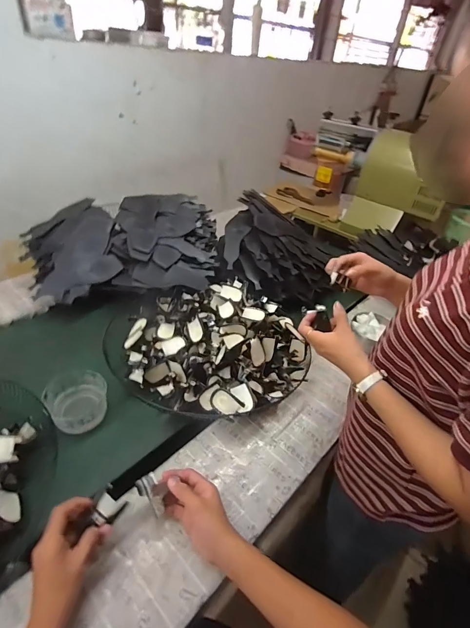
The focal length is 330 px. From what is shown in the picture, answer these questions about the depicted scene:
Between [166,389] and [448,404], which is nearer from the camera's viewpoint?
[448,404]

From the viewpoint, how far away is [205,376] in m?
0.722

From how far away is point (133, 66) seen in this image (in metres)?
1.819

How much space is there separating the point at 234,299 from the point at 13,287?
2.304 feet

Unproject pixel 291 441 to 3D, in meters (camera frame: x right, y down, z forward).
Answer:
(0.113, 0.255, 0.664)

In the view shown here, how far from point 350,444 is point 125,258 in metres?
0.758

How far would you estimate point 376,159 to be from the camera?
1.398 m

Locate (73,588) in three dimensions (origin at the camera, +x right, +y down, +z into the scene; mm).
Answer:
(-205, 350, 424)

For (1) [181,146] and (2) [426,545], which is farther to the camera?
(1) [181,146]

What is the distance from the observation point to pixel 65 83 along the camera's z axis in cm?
166.9

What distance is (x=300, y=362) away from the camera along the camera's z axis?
795 mm

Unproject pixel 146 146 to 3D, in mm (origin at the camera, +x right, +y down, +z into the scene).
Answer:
(-560, -1062, 2114)

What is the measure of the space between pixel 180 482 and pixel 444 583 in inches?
51.51

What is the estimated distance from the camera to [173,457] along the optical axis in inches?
24.64

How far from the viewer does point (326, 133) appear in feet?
5.090

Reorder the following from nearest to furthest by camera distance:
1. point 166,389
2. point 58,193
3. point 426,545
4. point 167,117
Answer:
1. point 166,389
2. point 426,545
3. point 58,193
4. point 167,117

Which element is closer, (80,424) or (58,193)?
(80,424)

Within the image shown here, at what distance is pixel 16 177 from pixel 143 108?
83.8 centimetres

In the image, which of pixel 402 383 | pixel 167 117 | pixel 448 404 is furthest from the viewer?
pixel 167 117

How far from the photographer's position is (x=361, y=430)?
57.8 cm

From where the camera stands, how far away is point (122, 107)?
73.95 inches

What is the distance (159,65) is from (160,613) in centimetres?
238.0

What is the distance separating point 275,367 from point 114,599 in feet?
1.565
